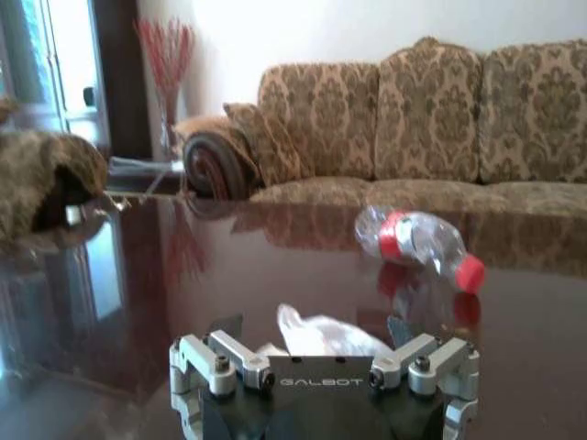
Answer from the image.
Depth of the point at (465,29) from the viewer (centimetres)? Looks like 172.8 cm.
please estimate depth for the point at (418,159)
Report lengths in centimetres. Estimated at 157.2 cm.
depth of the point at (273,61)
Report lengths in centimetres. I'd say 210.4 cm.
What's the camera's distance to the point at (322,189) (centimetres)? 128.5 cm from the camera.
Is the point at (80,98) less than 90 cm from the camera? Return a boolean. False
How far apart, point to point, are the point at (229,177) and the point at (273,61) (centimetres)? I get 102.6 cm.
